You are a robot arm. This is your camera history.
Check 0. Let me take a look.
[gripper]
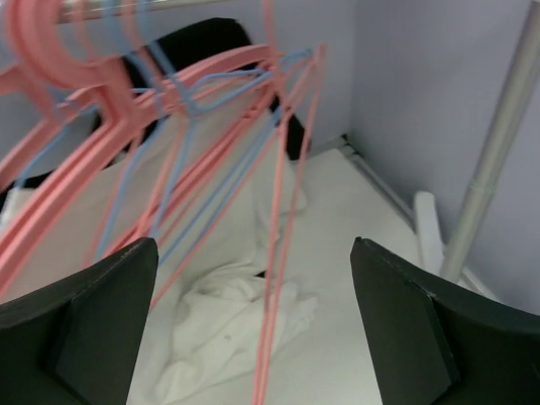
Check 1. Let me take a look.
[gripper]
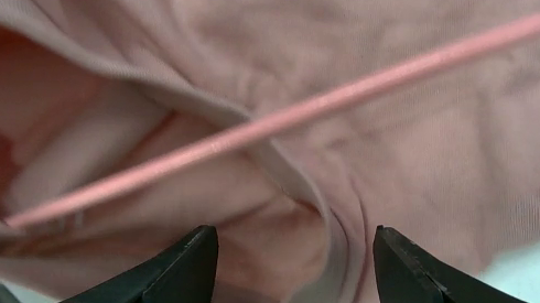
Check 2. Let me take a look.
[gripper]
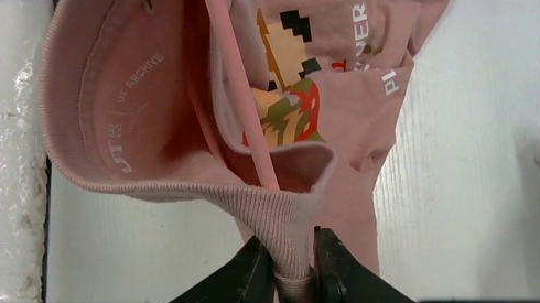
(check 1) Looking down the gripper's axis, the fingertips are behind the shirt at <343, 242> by 0.6 centimeters.
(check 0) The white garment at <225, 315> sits 39.3 centimeters from the gripper's fingertips.
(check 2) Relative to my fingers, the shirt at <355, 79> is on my right.
